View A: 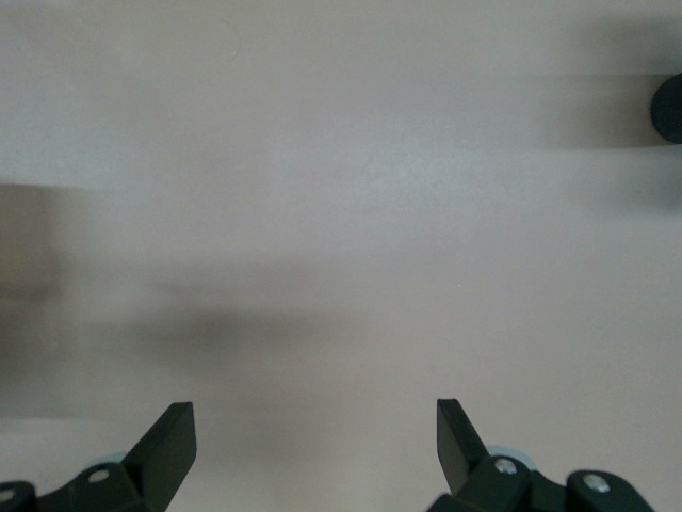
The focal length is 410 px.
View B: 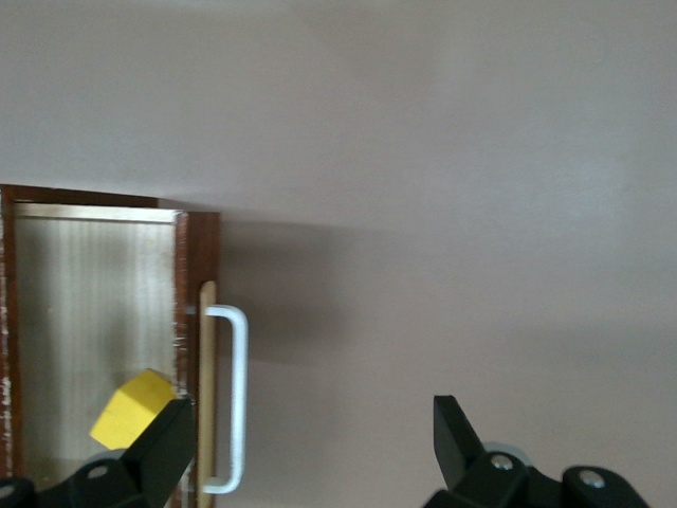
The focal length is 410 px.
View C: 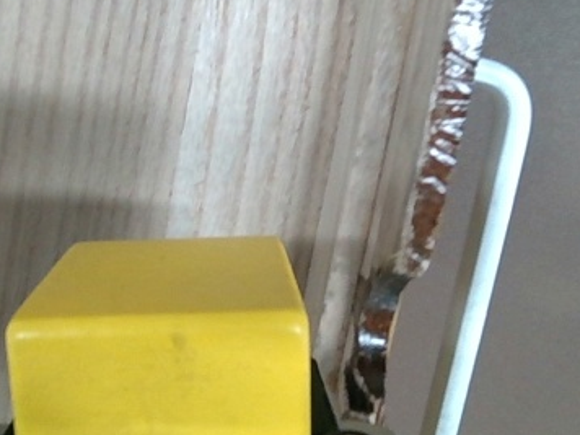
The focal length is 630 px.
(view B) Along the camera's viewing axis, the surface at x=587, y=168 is 44 centimetres out.
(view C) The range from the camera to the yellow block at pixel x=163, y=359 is 11 centimetres.
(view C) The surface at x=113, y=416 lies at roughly 11 centimetres from the camera.
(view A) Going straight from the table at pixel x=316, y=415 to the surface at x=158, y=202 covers 39 centimetres.
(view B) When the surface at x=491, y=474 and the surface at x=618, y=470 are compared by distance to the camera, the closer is the surface at x=491, y=474.
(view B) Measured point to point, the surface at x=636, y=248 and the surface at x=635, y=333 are 10 centimetres apart.
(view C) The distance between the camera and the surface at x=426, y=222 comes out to 16 centimetres.
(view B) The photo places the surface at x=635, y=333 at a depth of 45 centimetres.
